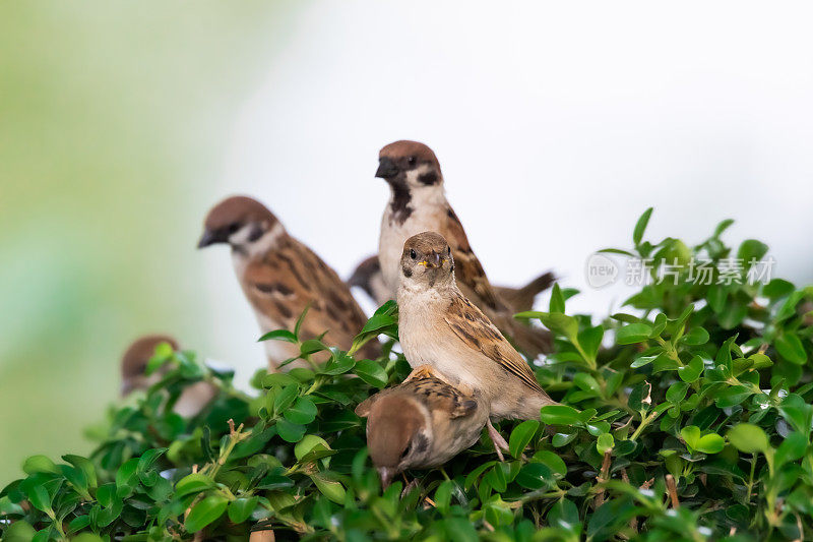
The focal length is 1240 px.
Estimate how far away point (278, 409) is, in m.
0.577
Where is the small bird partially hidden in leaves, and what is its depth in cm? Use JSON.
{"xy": [460, 336], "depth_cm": 58.8}
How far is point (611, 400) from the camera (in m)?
0.601
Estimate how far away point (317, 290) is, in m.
0.768
